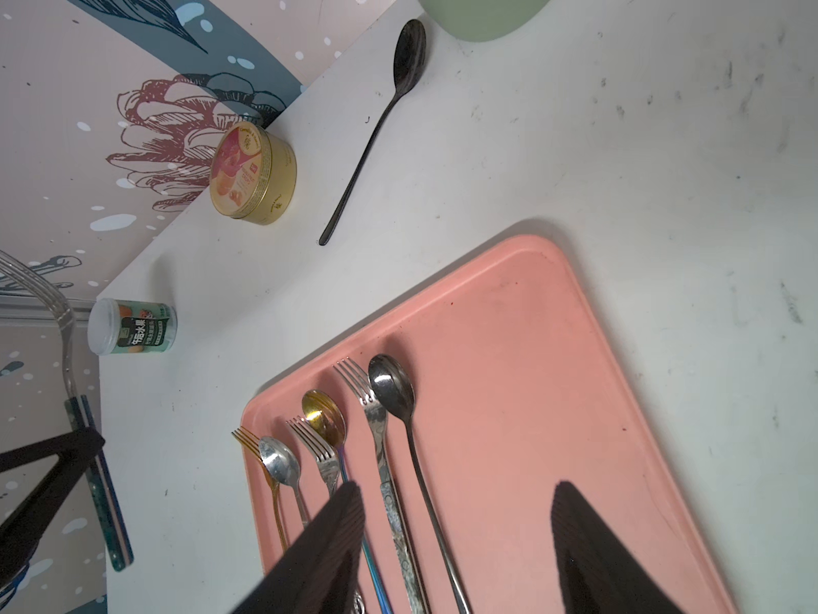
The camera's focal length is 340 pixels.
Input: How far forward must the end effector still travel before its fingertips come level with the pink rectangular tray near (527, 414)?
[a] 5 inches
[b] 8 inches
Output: [a]
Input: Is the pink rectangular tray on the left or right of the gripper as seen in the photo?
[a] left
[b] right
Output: [b]
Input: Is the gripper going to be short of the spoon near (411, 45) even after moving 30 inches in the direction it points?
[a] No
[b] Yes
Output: [a]
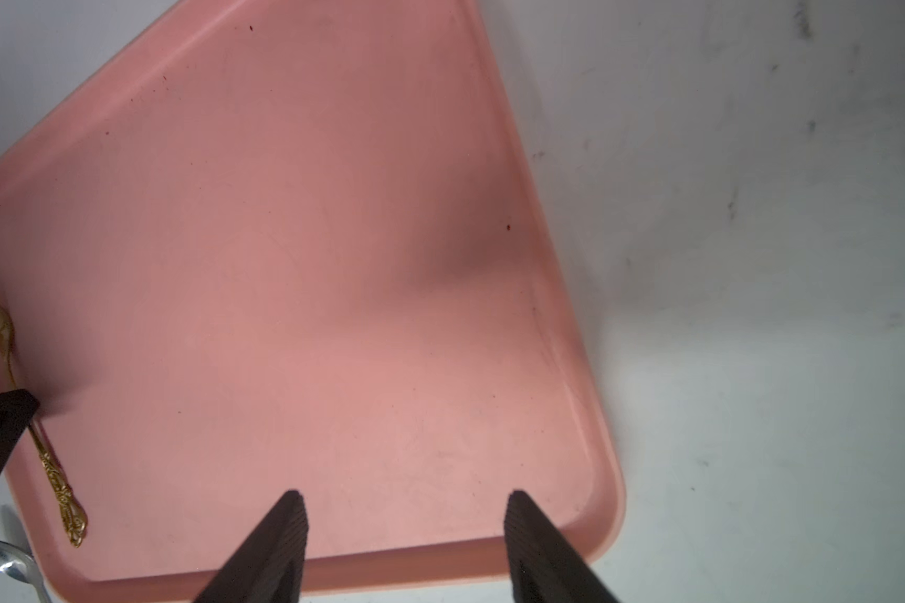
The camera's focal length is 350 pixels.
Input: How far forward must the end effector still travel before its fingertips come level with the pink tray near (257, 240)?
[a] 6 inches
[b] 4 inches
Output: [b]
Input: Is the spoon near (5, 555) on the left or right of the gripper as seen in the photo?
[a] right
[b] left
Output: [b]
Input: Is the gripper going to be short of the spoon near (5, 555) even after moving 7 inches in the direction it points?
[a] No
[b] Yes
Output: [a]
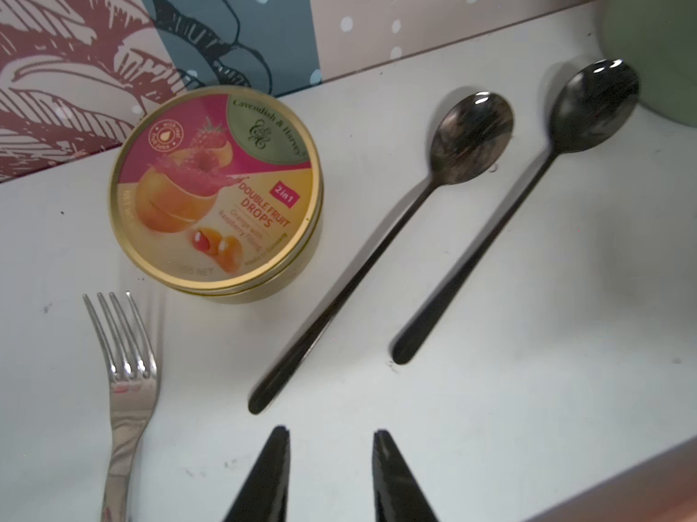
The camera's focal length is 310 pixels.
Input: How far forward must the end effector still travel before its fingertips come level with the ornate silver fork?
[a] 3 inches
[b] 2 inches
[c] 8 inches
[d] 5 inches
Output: [b]
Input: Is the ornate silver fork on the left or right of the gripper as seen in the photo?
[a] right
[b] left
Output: [b]
